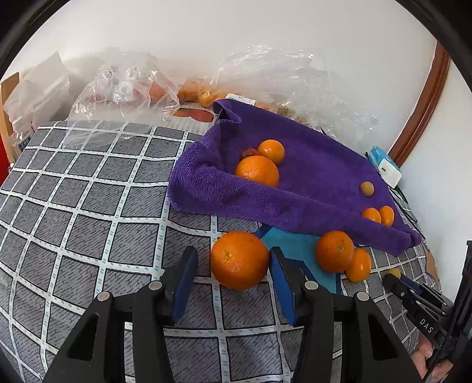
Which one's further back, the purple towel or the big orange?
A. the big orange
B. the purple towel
B

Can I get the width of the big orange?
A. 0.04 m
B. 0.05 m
A

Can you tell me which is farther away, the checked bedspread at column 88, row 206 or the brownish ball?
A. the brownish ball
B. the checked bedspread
A

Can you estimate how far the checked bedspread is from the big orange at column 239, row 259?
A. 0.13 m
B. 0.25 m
A

